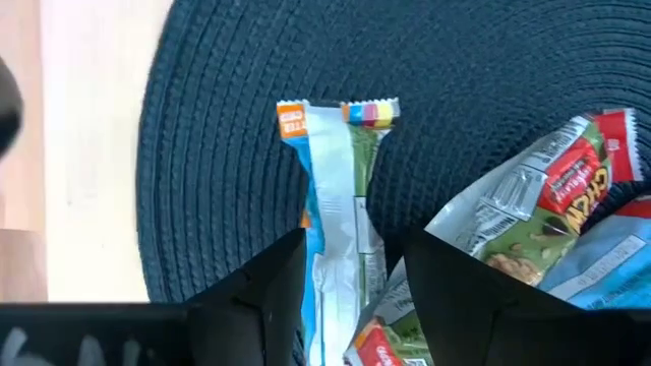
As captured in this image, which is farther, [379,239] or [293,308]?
[379,239]

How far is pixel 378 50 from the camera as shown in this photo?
12.2cm

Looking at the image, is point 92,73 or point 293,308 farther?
point 92,73

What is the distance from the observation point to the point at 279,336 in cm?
7.0

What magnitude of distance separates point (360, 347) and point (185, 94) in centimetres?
10.8

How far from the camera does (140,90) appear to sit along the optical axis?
121 millimetres

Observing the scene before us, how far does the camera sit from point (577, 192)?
116 millimetres

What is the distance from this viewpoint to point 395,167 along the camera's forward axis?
129 millimetres

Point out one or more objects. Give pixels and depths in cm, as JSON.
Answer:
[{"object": "blue-and-white wrapped bar", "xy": [335, 215], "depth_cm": 11.0}, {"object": "green-and-red wrapped bar", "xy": [549, 204], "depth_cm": 11.4}]

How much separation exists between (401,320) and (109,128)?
0.12 metres

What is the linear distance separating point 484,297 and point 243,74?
105 mm

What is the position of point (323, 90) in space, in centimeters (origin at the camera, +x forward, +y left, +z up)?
(12.3, 0.1, 3.6)

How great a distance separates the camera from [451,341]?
7.5cm

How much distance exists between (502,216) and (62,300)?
0.17m

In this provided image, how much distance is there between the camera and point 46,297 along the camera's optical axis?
130 millimetres

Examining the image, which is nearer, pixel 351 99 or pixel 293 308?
pixel 293 308

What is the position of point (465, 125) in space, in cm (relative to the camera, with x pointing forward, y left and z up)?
(12.8, -5.4, 2.4)

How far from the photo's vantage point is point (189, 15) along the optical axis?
0.12 metres
